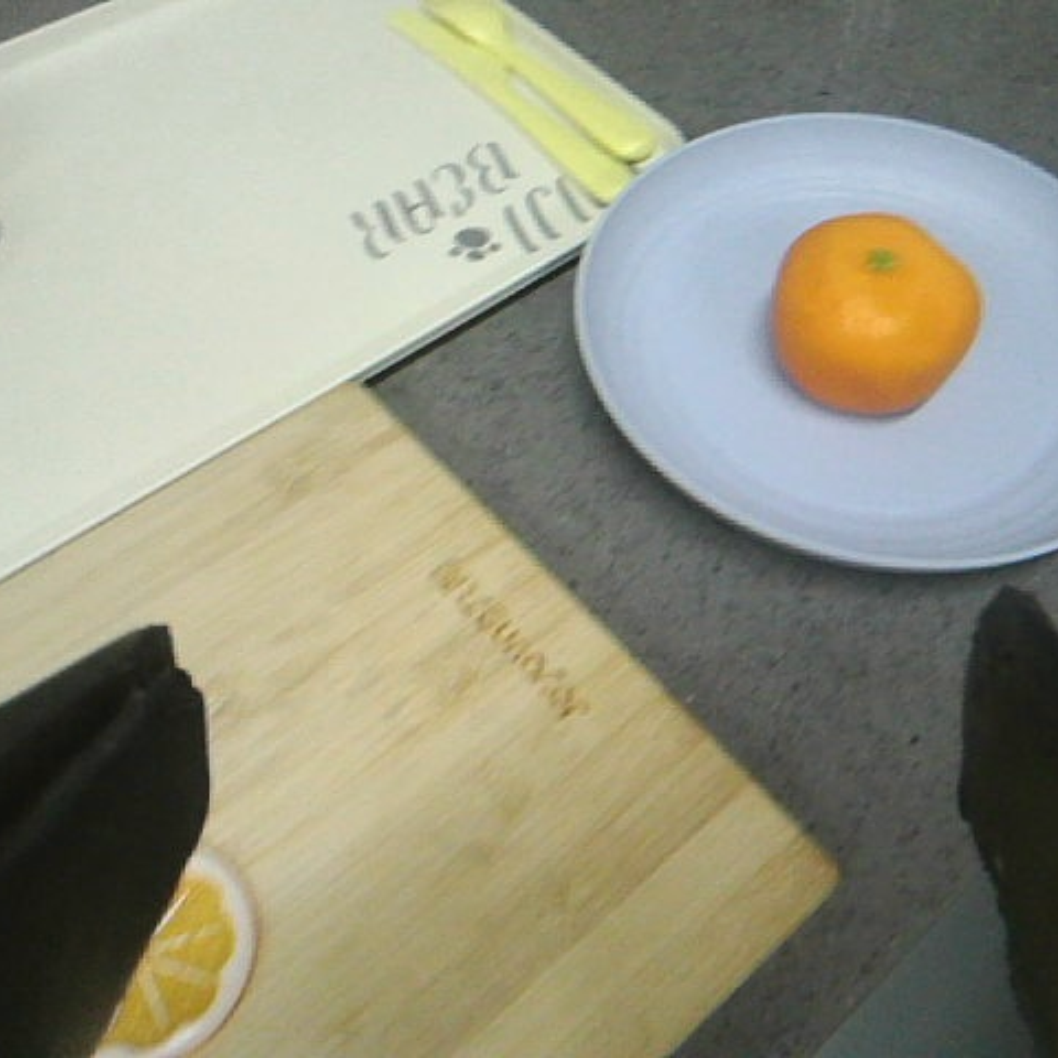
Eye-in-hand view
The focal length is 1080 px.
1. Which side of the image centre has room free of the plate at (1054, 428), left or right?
left
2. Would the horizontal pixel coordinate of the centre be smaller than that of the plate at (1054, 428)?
yes
